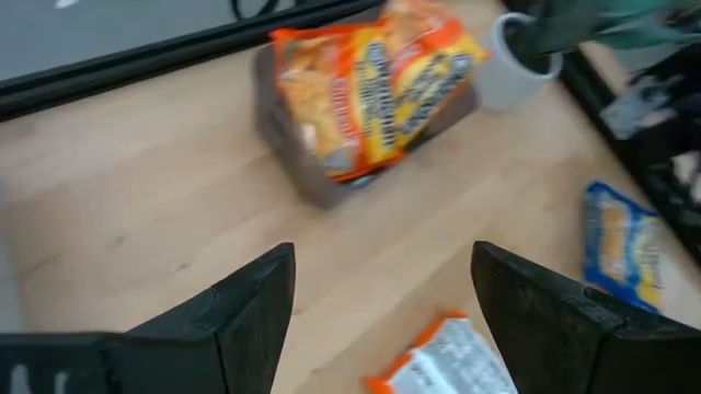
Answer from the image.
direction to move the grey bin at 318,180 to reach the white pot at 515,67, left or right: right
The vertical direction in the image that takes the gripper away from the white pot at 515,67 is down.
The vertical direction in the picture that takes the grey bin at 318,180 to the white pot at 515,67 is up.
